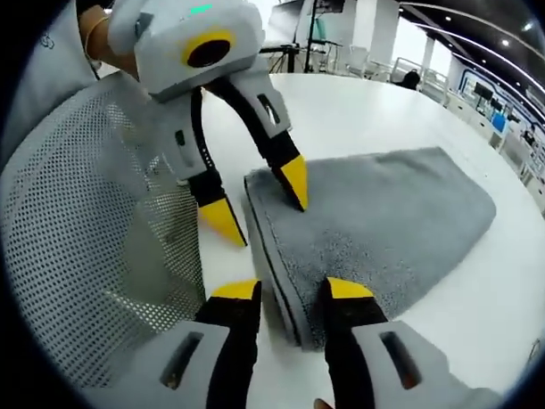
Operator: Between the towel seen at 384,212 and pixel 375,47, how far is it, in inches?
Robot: Approximately 180.5 in.
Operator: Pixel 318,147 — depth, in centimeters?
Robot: It's about 24.8 cm away.
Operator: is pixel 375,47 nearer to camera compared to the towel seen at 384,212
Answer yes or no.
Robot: No
